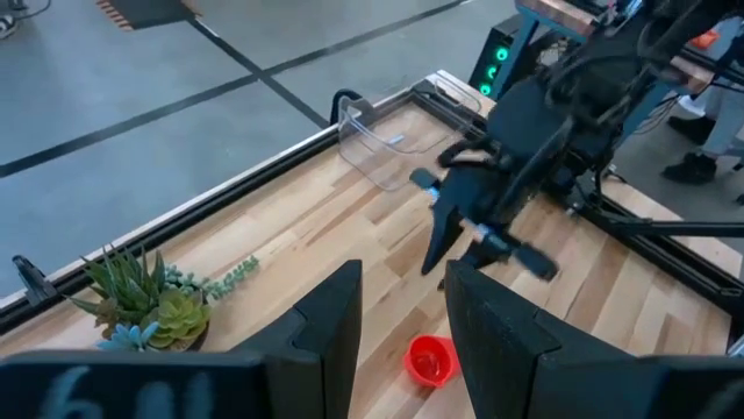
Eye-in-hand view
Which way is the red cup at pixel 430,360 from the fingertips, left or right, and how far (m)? right 0.062 m
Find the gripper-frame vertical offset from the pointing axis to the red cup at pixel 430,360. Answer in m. down 0.297 m
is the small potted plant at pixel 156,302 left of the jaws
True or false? true
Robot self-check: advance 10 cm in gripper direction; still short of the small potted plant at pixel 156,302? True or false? true
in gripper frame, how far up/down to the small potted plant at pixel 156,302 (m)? down 0.174 m
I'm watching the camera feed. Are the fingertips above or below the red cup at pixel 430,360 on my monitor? above
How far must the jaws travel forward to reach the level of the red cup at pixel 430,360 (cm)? 30.4 cm
